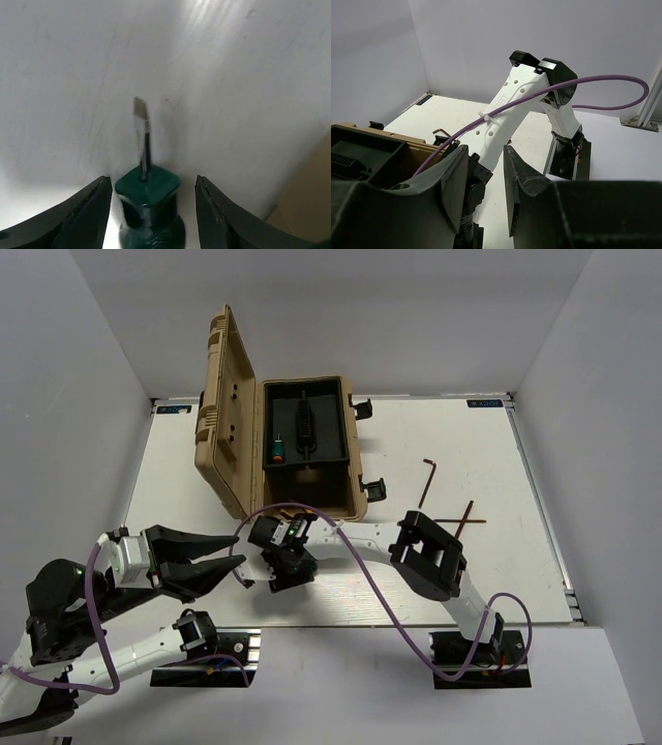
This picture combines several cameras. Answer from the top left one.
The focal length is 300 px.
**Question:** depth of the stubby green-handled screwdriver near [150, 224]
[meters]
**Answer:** Close to 0.126 meters.

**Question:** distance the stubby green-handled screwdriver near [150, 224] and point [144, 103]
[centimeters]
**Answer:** That's roughly 5.2 centimeters.

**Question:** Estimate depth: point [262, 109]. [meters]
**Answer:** Approximately 0.130 meters.

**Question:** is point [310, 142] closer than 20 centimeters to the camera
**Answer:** Yes.

